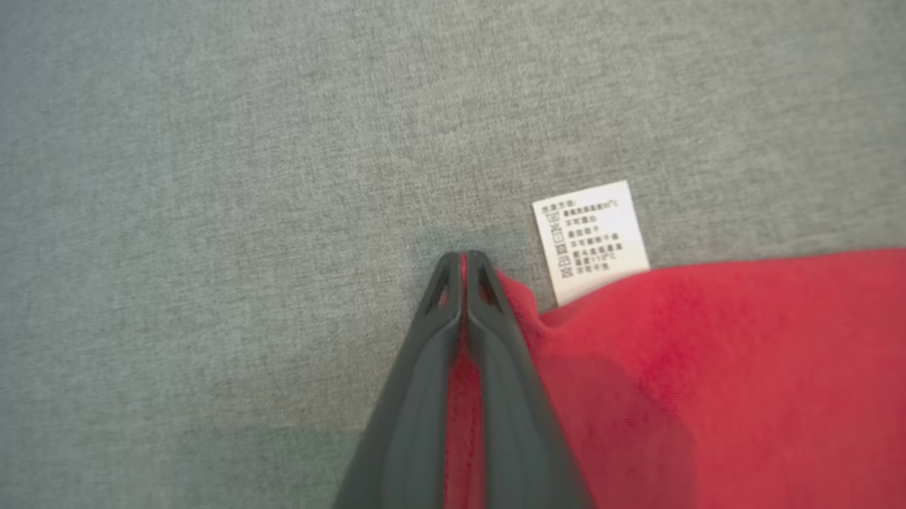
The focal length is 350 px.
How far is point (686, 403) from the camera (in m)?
0.08
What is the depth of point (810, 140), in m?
0.09
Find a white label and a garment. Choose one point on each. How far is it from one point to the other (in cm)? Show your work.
White label: pixel (586, 220), depth: about 9.1 cm
Garment: pixel (722, 366), depth: about 8.4 cm
Difference across the image: about 4.9 cm
Depth difference = 9.1 - 8.4 = 0.7 cm
Straight-line distance = sqrt(difference across the image^2 + depth difference^2) = sqrt(4.9^2 + 0.7^2) = 4.9 cm
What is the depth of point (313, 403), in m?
0.09
